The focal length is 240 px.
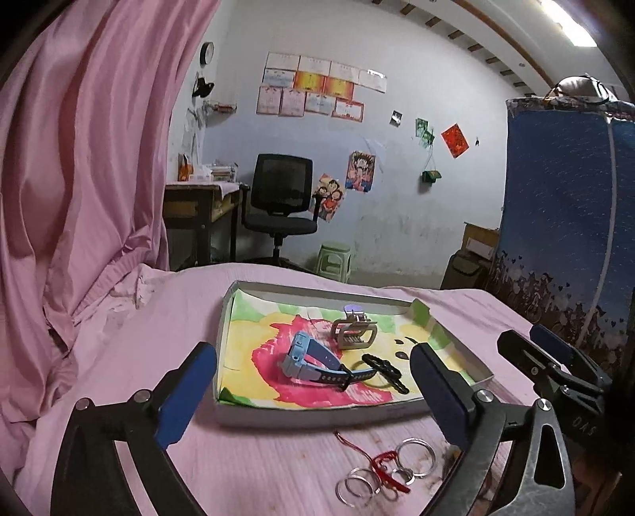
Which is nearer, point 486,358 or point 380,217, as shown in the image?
point 486,358

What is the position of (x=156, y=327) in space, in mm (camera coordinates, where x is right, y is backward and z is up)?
(-209, -272, -67)

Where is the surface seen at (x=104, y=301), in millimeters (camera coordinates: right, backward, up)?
(-552, -465, -65)

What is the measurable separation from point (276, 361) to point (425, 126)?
2.643m

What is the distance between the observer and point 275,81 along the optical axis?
1.610 meters

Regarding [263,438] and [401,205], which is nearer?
[263,438]

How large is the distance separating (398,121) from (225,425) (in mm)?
2547

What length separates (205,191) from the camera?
0.833 metres

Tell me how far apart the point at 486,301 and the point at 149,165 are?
1.185m

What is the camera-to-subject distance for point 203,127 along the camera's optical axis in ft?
5.120

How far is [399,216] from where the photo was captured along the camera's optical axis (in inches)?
88.99

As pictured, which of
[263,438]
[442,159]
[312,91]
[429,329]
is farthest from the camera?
[442,159]

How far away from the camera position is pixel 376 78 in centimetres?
172.1

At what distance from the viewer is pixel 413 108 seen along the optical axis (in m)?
1.882

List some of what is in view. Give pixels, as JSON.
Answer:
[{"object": "blue watch", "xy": [307, 357]}, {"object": "pink curtain", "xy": [79, 158]}, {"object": "red string", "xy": [378, 469]}]

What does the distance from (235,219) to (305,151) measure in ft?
2.748

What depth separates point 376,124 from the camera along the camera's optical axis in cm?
190.0

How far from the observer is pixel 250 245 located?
6.871 ft
